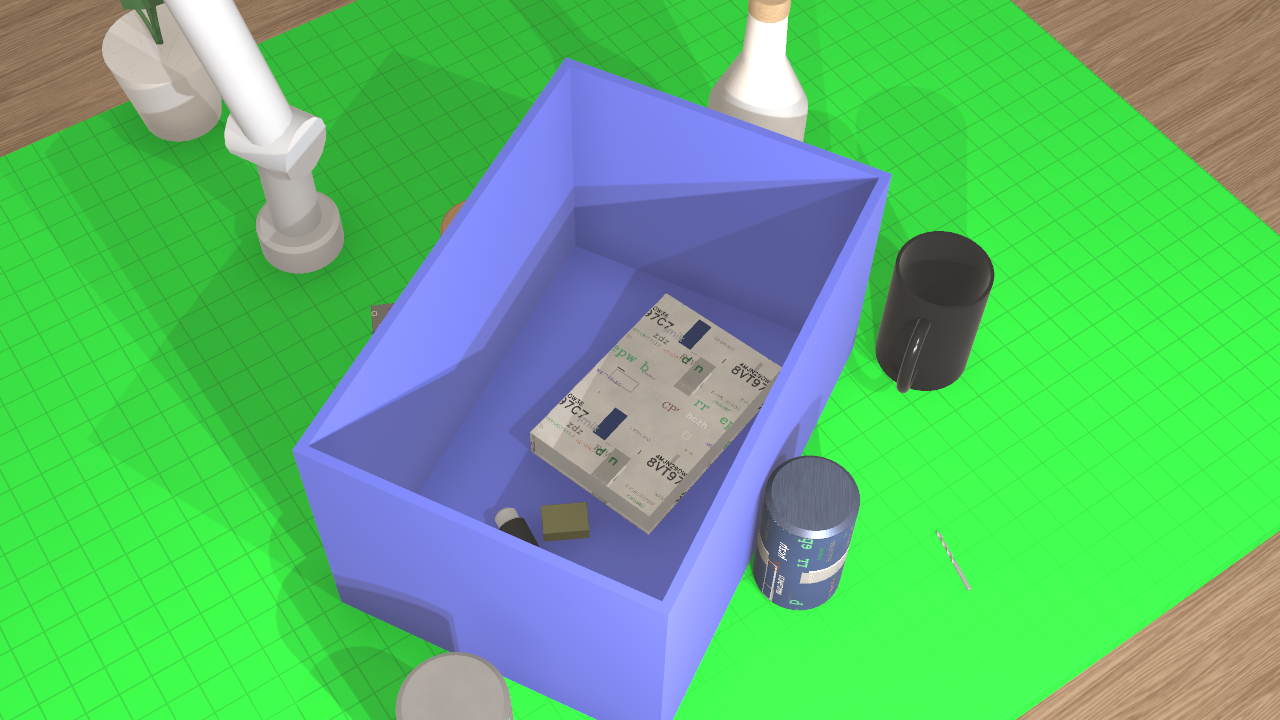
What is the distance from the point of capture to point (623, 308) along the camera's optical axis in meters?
1.332

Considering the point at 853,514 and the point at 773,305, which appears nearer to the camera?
the point at 853,514

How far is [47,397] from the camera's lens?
1.279 meters

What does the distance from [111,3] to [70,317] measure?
1562mm

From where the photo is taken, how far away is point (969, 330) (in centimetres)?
123.6

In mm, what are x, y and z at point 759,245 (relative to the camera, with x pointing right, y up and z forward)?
(94, 90, 1254)

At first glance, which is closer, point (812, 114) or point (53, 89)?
point (812, 114)

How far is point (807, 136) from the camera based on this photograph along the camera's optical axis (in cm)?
144.6

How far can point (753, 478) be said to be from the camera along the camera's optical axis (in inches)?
41.67

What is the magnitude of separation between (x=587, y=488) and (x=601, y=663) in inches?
8.41

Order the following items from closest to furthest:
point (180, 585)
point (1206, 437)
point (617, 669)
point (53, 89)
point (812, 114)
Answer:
point (617, 669) < point (180, 585) < point (1206, 437) < point (812, 114) < point (53, 89)

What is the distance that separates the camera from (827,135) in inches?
56.99

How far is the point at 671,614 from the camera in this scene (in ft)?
3.119

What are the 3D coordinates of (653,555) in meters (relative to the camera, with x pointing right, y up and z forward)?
(0.010, -0.148, 1.204)

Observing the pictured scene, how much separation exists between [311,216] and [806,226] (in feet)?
1.356

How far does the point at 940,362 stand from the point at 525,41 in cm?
52.3

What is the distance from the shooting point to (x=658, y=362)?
1.267m
